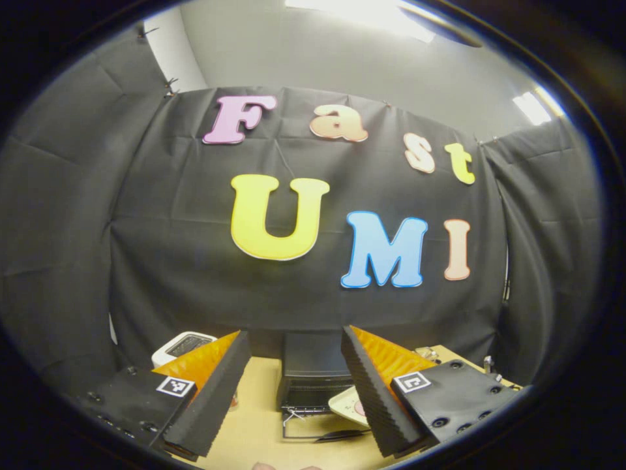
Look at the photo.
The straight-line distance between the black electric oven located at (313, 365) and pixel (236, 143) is 35.9 inches.
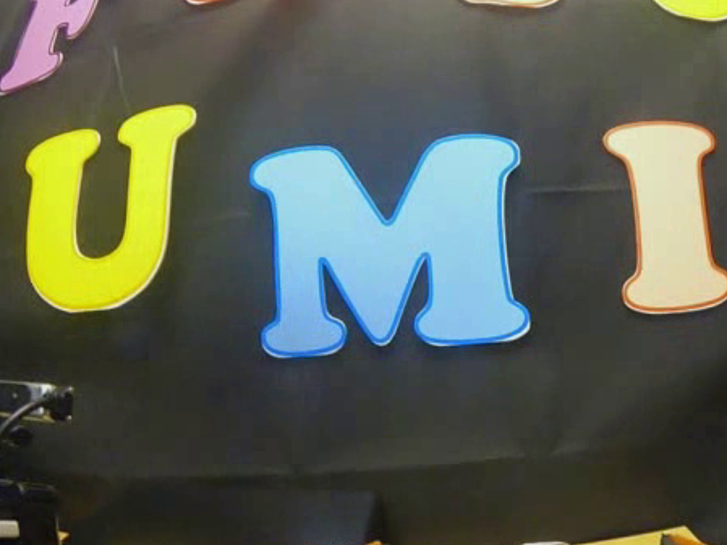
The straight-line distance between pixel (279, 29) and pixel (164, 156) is 10.5 inches.
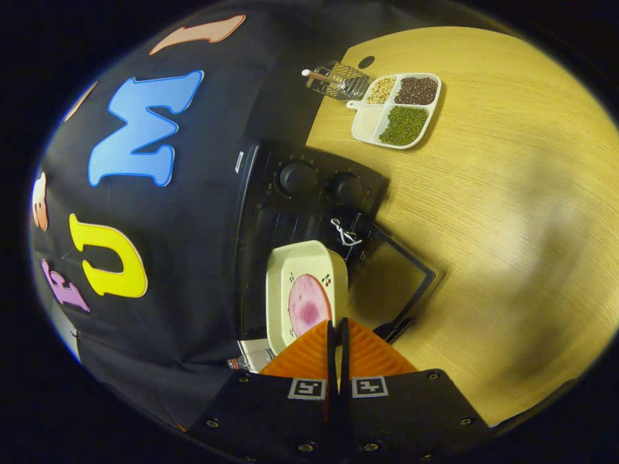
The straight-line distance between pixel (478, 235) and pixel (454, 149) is 4.7 inches.
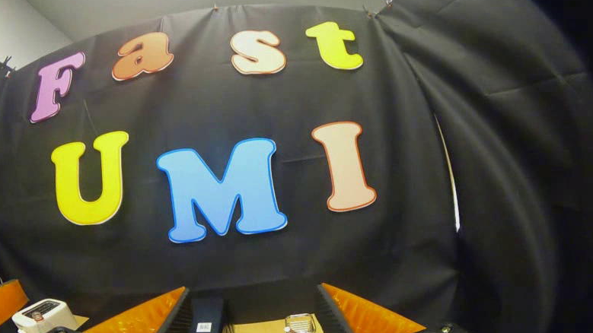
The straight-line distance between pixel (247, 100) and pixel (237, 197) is 13.8 inches.
